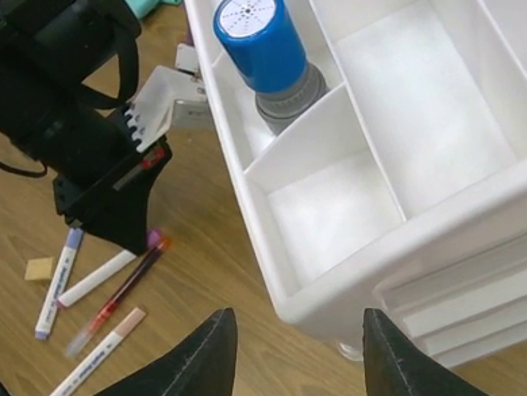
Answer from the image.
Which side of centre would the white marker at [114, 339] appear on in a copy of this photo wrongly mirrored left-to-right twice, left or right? left
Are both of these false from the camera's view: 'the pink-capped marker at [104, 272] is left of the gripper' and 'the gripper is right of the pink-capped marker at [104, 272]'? no
